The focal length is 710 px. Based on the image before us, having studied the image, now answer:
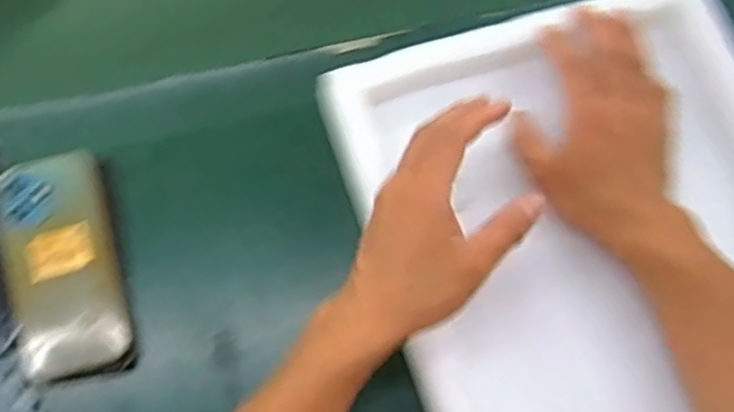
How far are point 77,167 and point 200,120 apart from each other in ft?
0.362

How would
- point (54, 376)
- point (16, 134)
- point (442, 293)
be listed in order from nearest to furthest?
1. point (442, 293)
2. point (54, 376)
3. point (16, 134)

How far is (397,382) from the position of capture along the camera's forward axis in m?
0.506

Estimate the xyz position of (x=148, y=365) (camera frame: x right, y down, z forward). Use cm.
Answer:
(-16.0, 11.7, 49.9)

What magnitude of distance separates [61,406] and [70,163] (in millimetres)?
180

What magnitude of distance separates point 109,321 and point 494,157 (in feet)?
0.981

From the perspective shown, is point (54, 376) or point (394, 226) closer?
point (394, 226)

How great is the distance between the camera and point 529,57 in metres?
0.552

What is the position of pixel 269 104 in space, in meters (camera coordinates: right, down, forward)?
(-0.080, -0.082, 0.579)

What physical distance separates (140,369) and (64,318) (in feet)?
0.216

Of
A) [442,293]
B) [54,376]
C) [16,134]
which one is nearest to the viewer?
[442,293]

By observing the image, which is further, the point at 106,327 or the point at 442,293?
the point at 106,327

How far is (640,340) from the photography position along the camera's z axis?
0.504m

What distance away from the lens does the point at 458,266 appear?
41.0 cm

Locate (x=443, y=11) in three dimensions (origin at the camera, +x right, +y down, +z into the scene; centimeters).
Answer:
(8.0, -21.3, 82.5)

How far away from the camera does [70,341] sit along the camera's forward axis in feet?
1.573

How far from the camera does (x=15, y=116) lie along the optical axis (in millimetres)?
544

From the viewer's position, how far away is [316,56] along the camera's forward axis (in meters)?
0.586

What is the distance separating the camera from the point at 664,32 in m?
0.568

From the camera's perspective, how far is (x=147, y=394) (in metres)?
0.490

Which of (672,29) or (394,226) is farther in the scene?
(672,29)

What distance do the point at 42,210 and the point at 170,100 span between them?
14.3cm

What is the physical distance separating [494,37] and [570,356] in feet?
0.773
